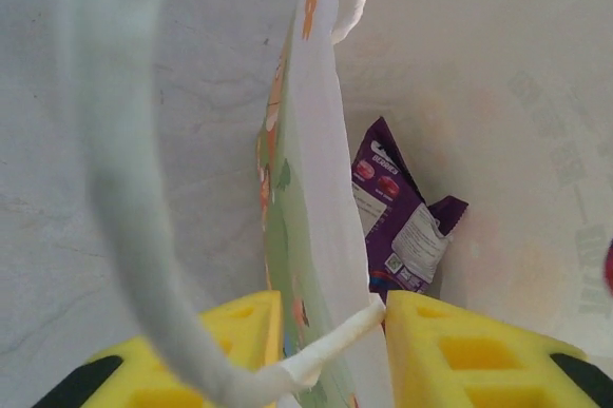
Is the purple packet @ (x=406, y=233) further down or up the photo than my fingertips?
In the photo, the purple packet @ (x=406, y=233) appears further up.

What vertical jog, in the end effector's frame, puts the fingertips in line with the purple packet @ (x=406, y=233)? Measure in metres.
Move 0.118 metres down.

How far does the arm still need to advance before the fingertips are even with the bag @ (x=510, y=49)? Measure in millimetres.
164 millimetres or so.

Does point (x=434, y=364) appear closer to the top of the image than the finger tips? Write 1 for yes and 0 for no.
0.

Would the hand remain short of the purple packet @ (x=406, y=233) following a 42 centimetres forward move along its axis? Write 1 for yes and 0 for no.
0

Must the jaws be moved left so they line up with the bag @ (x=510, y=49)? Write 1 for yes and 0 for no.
0

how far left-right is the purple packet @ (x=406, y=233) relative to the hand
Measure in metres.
My estimate is 0.057 metres to the right.

